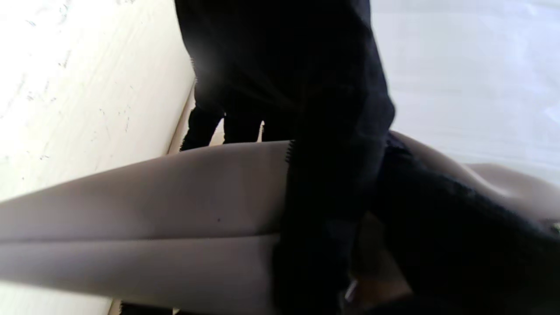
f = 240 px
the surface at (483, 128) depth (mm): 420
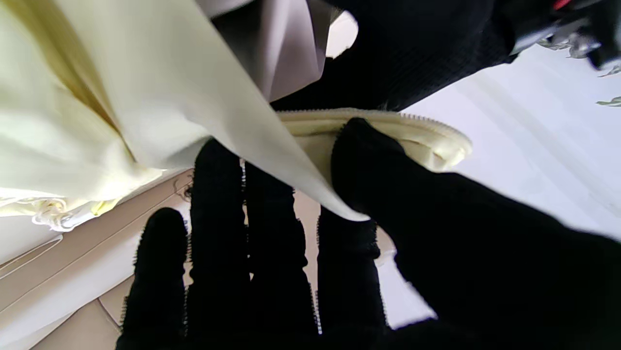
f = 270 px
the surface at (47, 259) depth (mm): 374
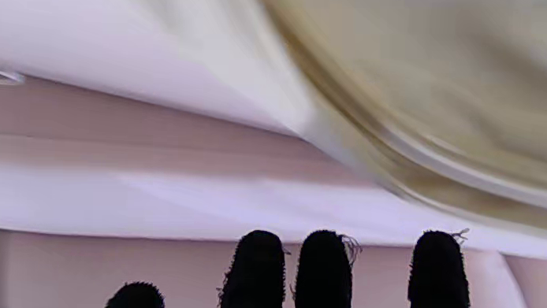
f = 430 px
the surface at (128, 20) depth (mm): 199
